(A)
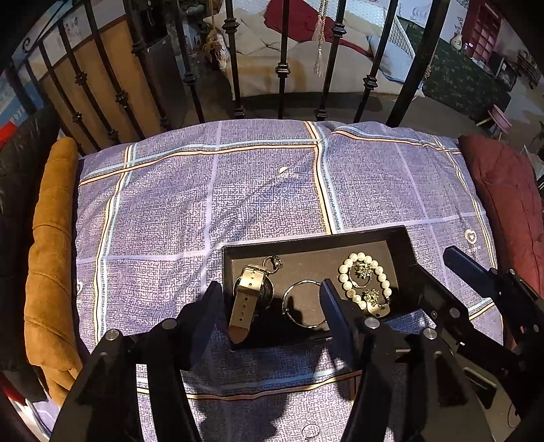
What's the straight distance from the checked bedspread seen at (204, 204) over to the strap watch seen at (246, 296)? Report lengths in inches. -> roughly 5.4 in
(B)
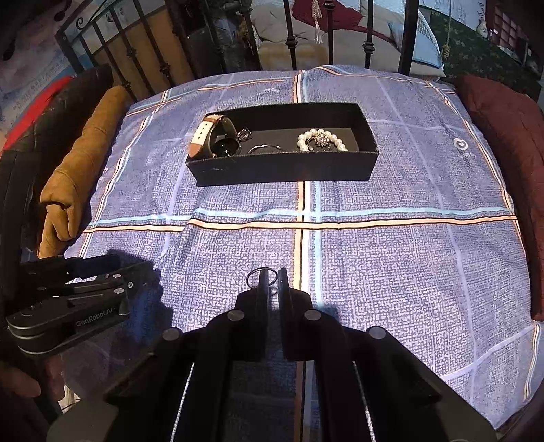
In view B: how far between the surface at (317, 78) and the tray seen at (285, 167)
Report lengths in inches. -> roughly 9.8 in
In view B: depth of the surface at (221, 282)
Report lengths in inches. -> roughly 6.9 in
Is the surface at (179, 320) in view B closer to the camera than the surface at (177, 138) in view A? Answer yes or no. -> yes
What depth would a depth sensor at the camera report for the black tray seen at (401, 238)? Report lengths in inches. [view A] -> roughly 8.1 in
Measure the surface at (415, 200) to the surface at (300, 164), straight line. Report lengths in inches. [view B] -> roughly 5.2 in
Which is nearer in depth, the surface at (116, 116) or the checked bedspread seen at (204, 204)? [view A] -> the checked bedspread seen at (204, 204)
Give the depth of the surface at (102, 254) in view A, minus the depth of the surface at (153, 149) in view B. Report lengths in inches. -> -2.9 in
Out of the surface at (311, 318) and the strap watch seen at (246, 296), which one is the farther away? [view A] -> the surface at (311, 318)
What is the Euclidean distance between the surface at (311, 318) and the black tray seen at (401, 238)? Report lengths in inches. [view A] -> roughly 5.3 in
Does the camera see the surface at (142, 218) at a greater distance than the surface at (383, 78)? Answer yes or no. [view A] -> no
